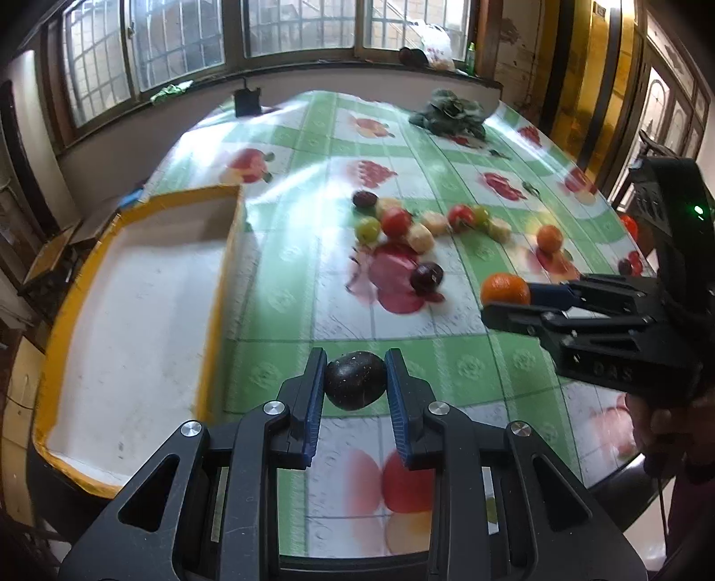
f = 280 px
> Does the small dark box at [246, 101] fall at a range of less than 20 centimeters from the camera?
no
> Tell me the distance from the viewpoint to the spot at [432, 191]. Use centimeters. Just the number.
34.5
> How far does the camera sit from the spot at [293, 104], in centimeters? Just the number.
45.5
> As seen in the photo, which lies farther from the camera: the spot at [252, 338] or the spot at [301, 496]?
spot at [252, 338]
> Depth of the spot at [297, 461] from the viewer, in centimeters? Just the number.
6.6
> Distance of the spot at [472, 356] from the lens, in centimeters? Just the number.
19.3
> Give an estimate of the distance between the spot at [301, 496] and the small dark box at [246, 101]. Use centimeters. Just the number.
60.4
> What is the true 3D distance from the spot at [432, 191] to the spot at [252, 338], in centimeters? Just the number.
29.1
